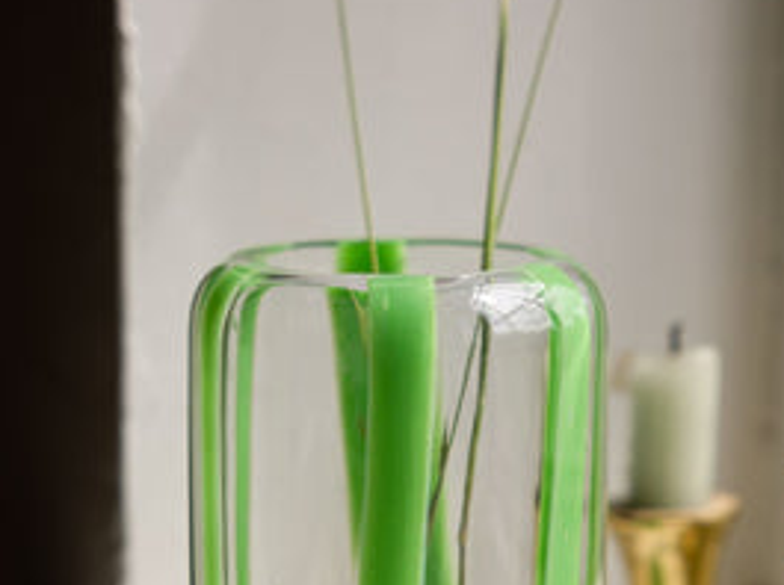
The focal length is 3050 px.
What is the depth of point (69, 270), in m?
0.989
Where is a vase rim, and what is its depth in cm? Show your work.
Position in the image: (436, 267)
Endpoints: (226, 261), (572, 261)
Span in the image = 572 − 226 = 346 px
Actual span ≈ 9.7 cm
Distance = focal length × actual span ÷ span in the image = 3050 × 9.7 ÷ 346 = 85.5 cm
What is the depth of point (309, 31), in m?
0.948
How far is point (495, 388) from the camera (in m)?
0.814
